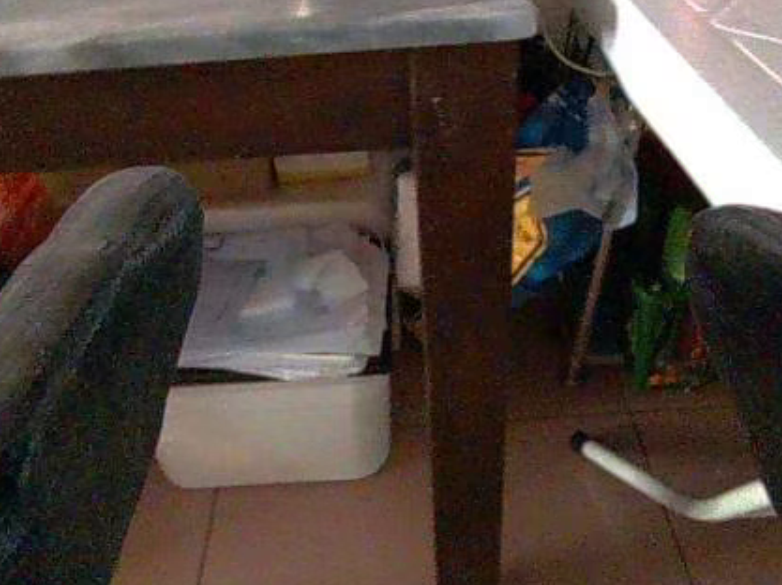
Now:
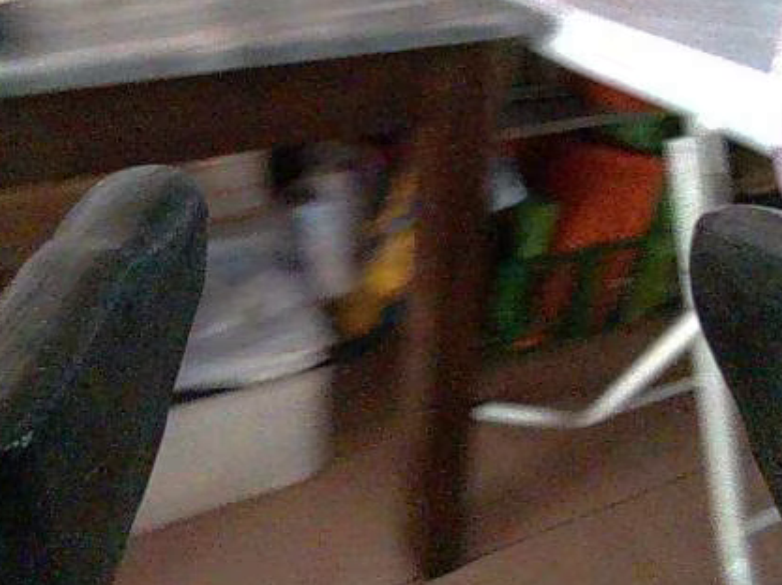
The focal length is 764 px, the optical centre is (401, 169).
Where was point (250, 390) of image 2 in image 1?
[292, 383]
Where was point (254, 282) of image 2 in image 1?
[326, 258]
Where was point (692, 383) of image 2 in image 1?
out of view
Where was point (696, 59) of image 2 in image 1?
[759, 130]
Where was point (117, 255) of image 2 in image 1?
on the gripper
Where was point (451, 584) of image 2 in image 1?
out of view
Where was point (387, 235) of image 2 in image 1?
hidden
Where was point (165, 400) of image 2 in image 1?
on the gripper
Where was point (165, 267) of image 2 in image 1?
on the gripper
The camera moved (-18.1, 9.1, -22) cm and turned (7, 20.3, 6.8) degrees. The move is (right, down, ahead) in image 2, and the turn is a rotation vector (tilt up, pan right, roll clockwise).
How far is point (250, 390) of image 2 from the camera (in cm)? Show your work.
Match in image 1: (292, 383)
Lens distortion: small
Corrected for the turn = (292, 383) rotated by (-7, -20.3, -6.8) degrees = (14, 554)
Disparity in x = 14 - 250 = -236 px
Pixels from centre = 14 - 401 = -387 px
Depth = (focal length * move right - pixels from centre * move ahead) / disparity = (764 * (-18.1) - (-387) * (-22)) / (-236) = (-13828.4 - 8514) / (-236) = -22342.4 / (-236) = 94.7 cm
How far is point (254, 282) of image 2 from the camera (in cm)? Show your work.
Match in image 1: (326, 258)
Lens distortion: small
Corrected for the turn = (326, 258) rotated by (-7, -20.3, -6.8) degrees = (44, 397)
Disparity in x = 44 - 254 = -210 px
Pixels from centre = 44 - 401 = -357 px
Depth = (focal length * move right - pixels from centre * move ahead) / disparity = (764 * (-18.1) - (-357) * (-22)) / (-210) = (-13828.4 - 7854) / (-210) = -21682.4 / (-210) = 103.2 cm
